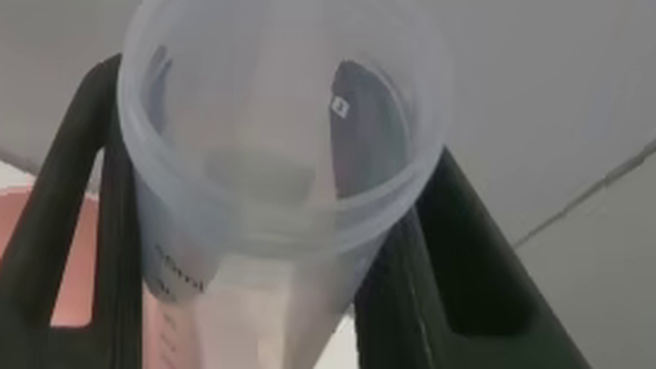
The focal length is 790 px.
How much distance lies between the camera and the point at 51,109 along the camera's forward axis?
0.344 meters

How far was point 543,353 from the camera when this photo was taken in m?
0.083

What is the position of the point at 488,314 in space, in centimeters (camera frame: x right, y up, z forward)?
(1.6, -1.4, 9.0)

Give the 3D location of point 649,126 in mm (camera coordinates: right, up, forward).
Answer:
(127, 24, 344)

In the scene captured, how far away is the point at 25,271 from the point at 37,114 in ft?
0.943

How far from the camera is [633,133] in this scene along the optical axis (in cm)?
34.7

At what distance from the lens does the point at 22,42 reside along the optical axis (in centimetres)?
31.7

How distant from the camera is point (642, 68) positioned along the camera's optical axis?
0.322 metres

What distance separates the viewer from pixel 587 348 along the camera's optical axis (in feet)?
1.504

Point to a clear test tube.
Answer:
[268, 208]

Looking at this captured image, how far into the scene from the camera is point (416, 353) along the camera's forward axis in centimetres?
8.4

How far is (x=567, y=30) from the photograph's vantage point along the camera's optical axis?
310 mm
